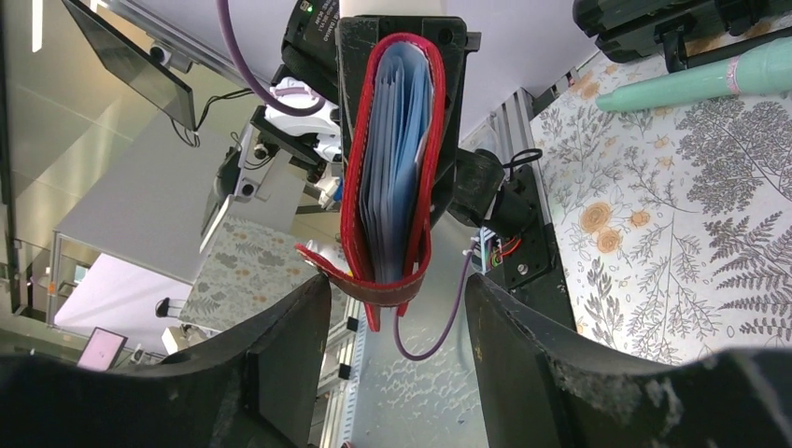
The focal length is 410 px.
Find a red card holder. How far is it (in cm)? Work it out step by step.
Pixel: (377, 294)
Endpoints: (347, 293), (440, 55)
Span in pixels = sqrt((440 - 347)**2 + (293 - 55)**2) = 256 px
True span ~ 8.6 cm
Depth = focal length * true span / span in pixels = 410 * 8.6 / 256 = 13.8 cm
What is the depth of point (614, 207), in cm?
45.9
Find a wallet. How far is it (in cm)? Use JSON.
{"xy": [386, 204], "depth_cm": 11.6}
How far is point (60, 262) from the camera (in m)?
2.575
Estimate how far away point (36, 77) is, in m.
2.583
